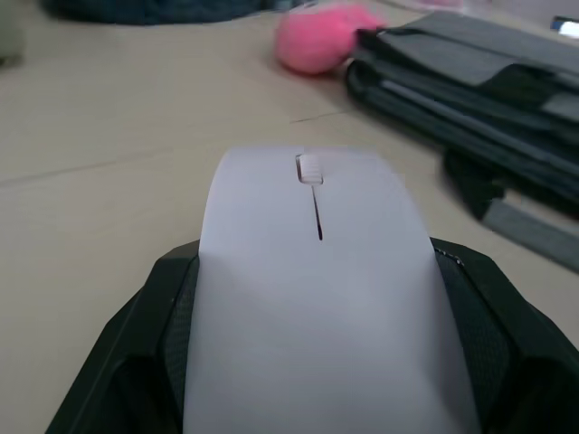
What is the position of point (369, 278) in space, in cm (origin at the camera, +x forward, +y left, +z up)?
(7.7, -1.8, -1.3)

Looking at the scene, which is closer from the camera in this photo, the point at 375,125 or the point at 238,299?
the point at 238,299

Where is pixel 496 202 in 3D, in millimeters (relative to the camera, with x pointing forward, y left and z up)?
(201, -119, 8)

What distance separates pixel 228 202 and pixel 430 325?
0.055 metres

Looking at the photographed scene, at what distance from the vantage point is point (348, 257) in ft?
0.262

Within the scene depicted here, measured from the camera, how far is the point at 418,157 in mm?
233

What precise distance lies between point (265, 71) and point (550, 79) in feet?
0.669

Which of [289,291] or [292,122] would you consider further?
[292,122]

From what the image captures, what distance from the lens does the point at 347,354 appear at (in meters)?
0.068

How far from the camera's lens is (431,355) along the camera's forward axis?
6.9 centimetres

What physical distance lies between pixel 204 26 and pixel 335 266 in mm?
365

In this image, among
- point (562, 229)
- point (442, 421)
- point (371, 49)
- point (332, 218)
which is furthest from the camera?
point (371, 49)

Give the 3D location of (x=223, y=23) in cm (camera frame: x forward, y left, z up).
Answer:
(37.8, 7.0, 20.7)

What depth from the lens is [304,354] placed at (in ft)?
0.223

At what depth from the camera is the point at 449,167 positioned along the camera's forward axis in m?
0.227

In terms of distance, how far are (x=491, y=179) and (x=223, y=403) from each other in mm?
219

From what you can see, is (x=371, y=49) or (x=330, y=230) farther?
(x=371, y=49)

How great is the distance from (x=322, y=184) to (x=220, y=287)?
3.9cm

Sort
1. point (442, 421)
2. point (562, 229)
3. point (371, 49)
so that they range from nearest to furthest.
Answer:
1. point (442, 421)
2. point (562, 229)
3. point (371, 49)

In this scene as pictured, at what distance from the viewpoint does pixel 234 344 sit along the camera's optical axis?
6.9 centimetres

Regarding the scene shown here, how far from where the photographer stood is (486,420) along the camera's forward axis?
0.062 meters

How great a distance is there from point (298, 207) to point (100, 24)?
352 mm

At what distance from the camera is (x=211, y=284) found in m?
0.076
